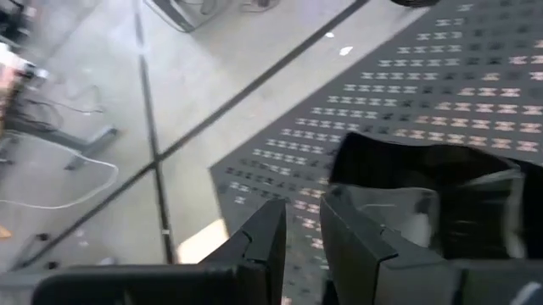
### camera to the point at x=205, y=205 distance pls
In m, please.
1.584 meters, roughly.

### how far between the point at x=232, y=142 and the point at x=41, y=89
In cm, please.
They're about 362.2 centimeters apart.

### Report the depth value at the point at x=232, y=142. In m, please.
The depth is 1.661 meters.

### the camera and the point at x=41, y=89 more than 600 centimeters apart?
no

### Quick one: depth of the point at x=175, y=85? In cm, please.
It's roughly 220.7 centimeters from the lens.

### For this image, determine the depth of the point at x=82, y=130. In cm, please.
Close to 267.2 centimeters.

